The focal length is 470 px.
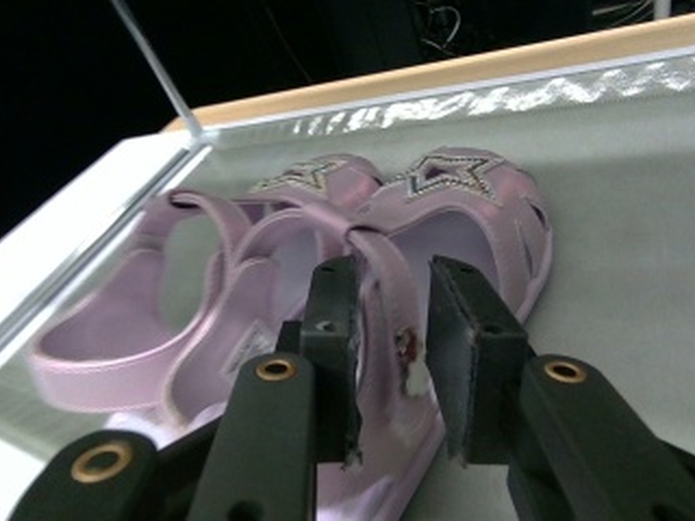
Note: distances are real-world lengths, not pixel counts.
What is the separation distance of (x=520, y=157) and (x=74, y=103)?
41.17 inches

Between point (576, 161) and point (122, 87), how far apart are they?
110.8cm

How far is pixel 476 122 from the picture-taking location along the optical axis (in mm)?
263

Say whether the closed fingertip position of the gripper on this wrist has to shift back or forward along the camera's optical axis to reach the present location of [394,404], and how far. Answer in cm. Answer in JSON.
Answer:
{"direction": "back", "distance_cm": 2.0}

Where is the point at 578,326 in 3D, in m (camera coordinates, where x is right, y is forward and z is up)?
(0.075, 0.154, -0.022)

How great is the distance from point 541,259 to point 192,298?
0.172 meters

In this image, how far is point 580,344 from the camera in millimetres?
149

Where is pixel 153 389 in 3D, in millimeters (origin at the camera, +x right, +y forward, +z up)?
(-55, 134, -37)

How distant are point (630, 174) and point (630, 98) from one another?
5.8 centimetres

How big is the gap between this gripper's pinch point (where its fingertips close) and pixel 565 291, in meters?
0.086

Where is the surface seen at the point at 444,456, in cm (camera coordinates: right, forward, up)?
(2.9, 14.0, -5.8)

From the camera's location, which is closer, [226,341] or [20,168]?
[226,341]

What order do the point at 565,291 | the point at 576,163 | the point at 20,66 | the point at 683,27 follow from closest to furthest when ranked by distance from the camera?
the point at 565,291 < the point at 576,163 < the point at 683,27 < the point at 20,66

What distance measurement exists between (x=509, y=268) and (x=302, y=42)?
1556mm

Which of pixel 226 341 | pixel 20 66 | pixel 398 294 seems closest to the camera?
pixel 398 294

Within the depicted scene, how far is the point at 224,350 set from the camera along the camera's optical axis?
0.142 meters

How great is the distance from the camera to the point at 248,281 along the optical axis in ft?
0.474

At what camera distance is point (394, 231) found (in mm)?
148

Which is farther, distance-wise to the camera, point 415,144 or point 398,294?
point 415,144

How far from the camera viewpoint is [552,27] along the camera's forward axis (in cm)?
132.0

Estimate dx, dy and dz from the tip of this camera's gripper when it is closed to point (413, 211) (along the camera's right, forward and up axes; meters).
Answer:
(0.012, 0.037, 0.022)

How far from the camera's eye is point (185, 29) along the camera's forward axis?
128.6 centimetres

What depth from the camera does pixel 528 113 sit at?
0.816ft

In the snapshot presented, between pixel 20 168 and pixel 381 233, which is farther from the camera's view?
pixel 20 168

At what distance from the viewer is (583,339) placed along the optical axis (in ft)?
0.491

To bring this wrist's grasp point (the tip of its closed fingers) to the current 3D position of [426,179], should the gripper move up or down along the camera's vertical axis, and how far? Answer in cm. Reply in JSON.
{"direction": "up", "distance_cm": 3.5}

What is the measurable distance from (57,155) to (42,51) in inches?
8.01
